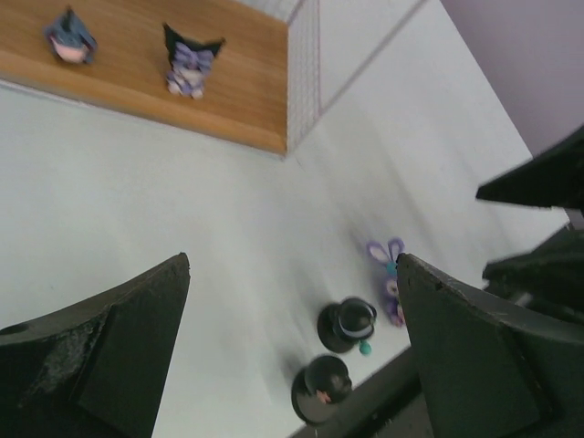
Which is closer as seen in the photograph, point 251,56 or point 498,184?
point 498,184

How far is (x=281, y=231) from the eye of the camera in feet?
1.13

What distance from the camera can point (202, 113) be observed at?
33.3 cm

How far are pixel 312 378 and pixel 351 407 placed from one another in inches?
3.34

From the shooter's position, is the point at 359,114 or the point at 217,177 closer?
the point at 217,177

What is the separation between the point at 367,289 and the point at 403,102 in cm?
29.6

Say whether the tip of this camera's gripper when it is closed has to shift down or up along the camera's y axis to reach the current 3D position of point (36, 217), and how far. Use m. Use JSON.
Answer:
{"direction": "up", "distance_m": 0.021}

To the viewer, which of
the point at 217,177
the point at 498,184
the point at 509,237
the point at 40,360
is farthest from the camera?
the point at 509,237

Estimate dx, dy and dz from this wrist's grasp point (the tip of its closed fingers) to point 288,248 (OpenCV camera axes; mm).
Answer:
(-4, 8, 191)

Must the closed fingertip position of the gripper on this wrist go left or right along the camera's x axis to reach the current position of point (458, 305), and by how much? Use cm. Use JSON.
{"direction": "right", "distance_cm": 4.5}

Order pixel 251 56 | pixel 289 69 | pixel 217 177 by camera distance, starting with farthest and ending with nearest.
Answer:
pixel 289 69
pixel 251 56
pixel 217 177

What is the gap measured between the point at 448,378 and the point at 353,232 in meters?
0.29

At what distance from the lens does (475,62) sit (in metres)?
0.68

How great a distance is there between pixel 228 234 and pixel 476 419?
0.26m

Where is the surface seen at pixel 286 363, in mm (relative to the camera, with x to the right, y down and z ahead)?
(-7, 120, 300)

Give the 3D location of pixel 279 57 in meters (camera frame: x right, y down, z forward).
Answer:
(-0.018, -0.190, 0.410)

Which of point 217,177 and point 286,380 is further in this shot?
point 217,177

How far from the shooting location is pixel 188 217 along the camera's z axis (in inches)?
11.99

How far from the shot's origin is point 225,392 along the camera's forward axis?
270mm

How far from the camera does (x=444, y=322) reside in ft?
0.33

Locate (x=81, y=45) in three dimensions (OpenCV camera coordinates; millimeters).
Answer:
(-166, -138, 275)

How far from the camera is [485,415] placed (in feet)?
0.27

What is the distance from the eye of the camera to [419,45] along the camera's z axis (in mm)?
596

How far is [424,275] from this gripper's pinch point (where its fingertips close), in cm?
5.5

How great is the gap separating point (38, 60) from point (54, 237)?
14.4cm

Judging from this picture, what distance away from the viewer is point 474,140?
56.8 centimetres
